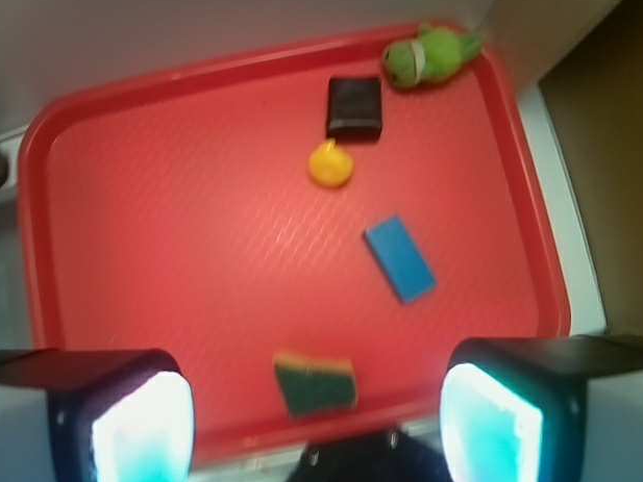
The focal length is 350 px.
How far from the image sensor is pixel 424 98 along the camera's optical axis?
0.29 meters

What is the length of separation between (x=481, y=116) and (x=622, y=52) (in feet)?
0.35

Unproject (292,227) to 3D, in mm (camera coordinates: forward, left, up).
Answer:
(276, 23, 11)

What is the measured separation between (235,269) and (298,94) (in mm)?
156

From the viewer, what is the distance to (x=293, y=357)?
25.9cm

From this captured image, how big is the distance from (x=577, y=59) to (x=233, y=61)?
0.886 feet

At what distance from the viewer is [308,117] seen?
28.7 cm

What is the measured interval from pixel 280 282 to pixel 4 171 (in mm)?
282

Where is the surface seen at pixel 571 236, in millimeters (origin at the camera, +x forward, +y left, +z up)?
(288, -213, 4)

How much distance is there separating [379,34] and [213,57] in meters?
0.14

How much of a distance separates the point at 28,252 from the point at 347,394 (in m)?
0.28

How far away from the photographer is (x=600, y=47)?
0.22 m

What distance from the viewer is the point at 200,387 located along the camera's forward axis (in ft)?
0.85

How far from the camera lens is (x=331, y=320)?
0.879 feet

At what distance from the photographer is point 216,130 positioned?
284 mm

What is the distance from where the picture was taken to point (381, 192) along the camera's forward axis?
0.920ft

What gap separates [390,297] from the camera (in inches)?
10.67

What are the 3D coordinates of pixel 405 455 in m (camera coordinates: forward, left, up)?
(0.245, -0.063, -0.158)
